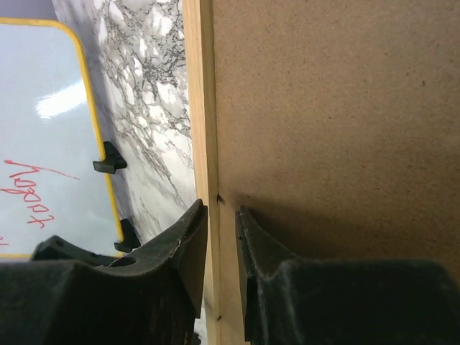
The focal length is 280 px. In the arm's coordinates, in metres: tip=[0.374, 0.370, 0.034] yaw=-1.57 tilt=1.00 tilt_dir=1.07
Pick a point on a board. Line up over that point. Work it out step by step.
Board: at (53, 193)
Spot straight below the gripper: (240, 203)
Offset right in the picture ≈ -0.326 m
Offset up in the picture ≈ -0.110 m, after correcting for the viewing angle (in raw pixels, the point is above the landing spot)
Picture right, in the arm's axes = (cos(yaw), sin(yaw)) = (cos(-1.57), sin(-1.57)) = (0.001, -1.000)
Picture up, in the arm's axes = (-sin(yaw), cos(yaw)) = (1.000, 0.001)
Move = offset right × picture right + offset up × picture up = -0.326 × (0.001, -1.000) + (-0.110) × (1.000, 0.001) = (-0.110, 0.326) m
Target = tip + move = (0.374, 0.370) + (-0.110, 0.326) = (0.264, 0.696) m
Distance to move = √((-0.110)² + 0.326²) = 0.344 m
Already lined up (within 0.02 m)? 0.344 ≥ 0.02, so no
